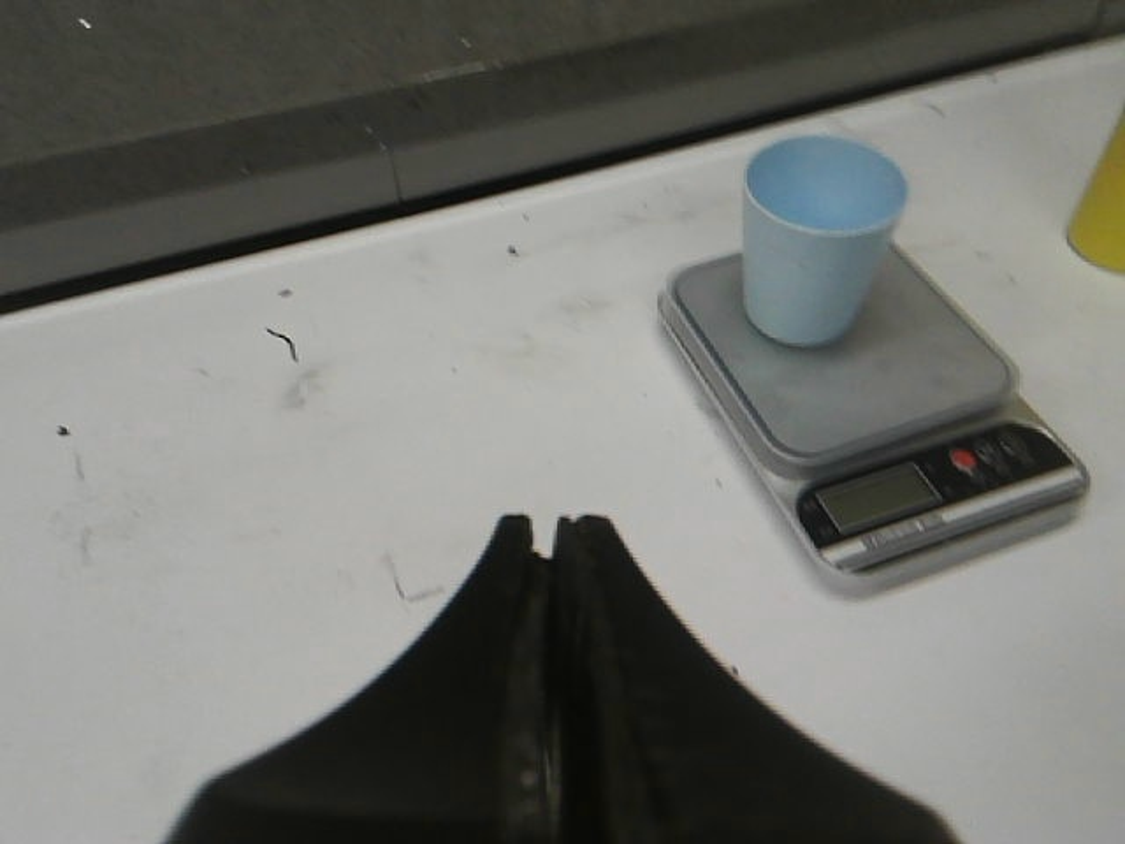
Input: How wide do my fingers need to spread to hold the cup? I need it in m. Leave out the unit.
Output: 0.070
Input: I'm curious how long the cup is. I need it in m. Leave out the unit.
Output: 0.103
